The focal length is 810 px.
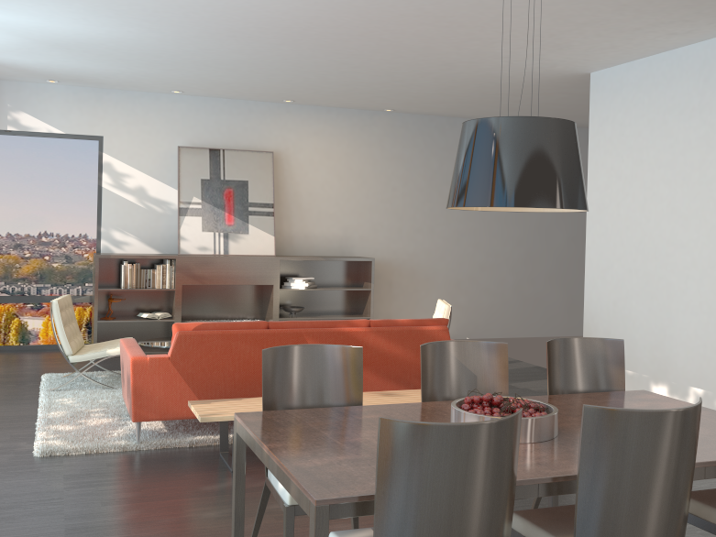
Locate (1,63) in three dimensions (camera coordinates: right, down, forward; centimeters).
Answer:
(-370, -213, 841)

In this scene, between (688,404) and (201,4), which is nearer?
(688,404)

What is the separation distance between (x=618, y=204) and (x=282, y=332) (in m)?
3.74

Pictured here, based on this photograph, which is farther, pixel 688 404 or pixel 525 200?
pixel 688 404

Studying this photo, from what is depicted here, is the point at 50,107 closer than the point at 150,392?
No

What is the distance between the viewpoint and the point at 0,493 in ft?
15.0

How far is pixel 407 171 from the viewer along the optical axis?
36.8ft

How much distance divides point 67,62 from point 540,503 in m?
6.41

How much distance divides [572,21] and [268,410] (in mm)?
4137

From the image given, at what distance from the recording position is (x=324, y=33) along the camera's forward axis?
6.73 metres

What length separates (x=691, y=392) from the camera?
6778 millimetres

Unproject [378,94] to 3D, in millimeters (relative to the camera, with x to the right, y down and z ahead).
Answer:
(242, -2087, 9697)

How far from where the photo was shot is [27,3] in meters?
6.05

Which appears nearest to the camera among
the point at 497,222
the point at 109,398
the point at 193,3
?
the point at 193,3

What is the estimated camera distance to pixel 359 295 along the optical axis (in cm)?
1077

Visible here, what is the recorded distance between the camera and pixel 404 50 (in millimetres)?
7296

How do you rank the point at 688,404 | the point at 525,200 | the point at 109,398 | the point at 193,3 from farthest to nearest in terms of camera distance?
the point at 109,398
the point at 193,3
the point at 688,404
the point at 525,200

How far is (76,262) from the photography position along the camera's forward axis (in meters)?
9.85

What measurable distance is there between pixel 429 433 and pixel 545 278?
10.1 metres

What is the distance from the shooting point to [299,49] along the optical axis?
7343 millimetres

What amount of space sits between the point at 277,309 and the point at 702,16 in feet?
19.3

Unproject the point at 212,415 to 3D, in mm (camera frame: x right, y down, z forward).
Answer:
(-885, 893, 4985)

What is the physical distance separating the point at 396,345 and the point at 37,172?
573 centimetres
